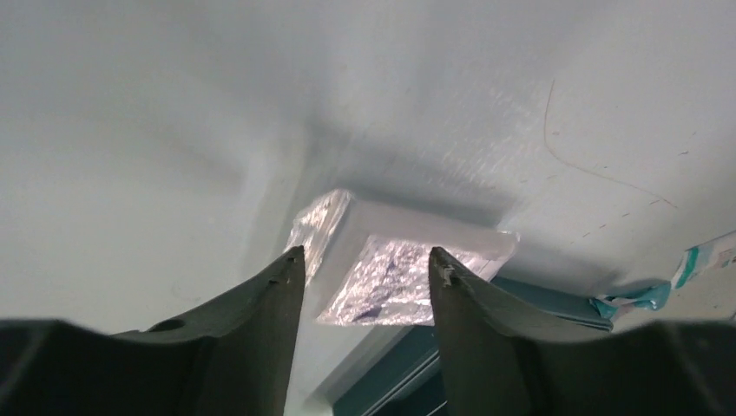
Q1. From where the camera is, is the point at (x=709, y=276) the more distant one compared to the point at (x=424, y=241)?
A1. Yes.

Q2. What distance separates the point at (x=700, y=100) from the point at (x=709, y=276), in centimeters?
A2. 23.9 cm or so.

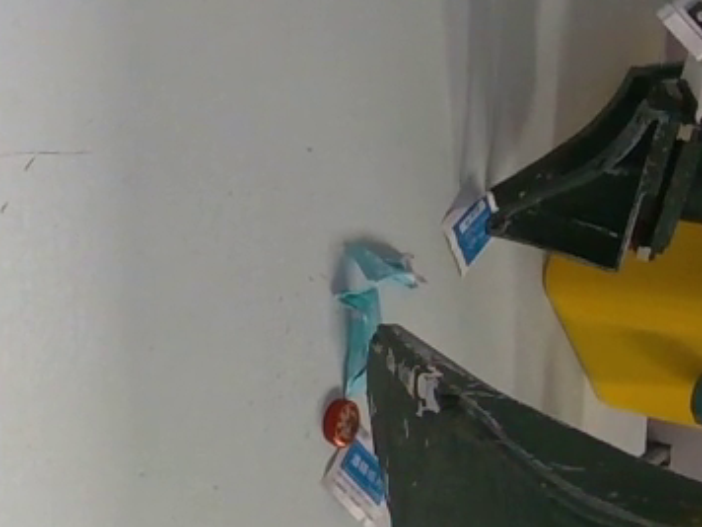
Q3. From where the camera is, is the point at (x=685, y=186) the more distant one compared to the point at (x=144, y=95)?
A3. Yes.

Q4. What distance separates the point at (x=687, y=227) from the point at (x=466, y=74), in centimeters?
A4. 20.4 cm or so.

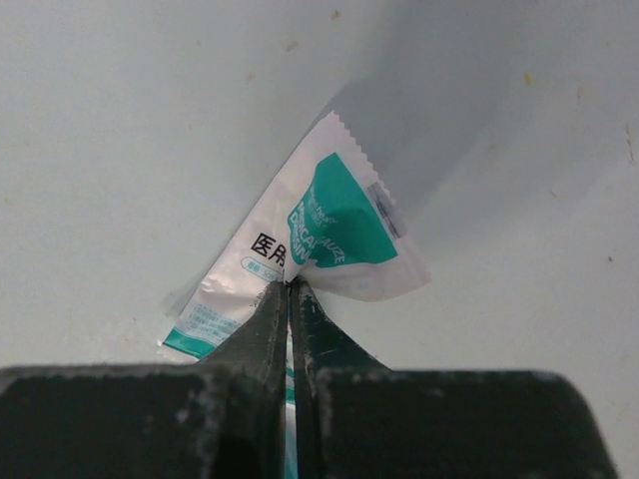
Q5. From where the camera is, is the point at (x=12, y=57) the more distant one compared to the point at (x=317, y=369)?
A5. Yes.

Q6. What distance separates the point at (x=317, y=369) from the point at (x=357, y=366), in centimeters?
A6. 0.8 cm or so.

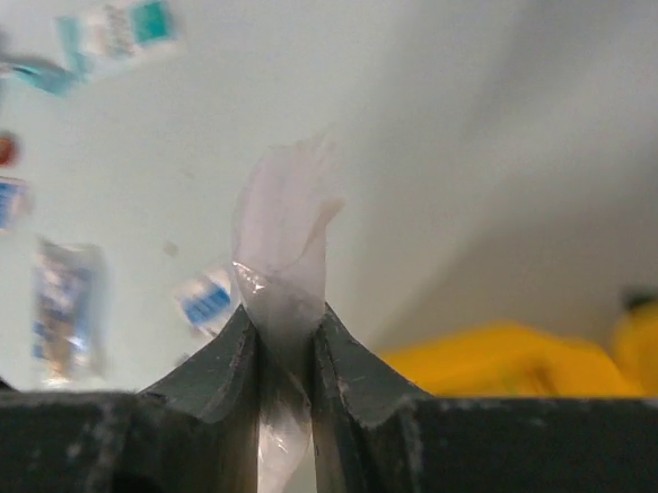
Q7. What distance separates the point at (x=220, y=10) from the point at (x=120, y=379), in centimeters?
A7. 32.3 cm or so.

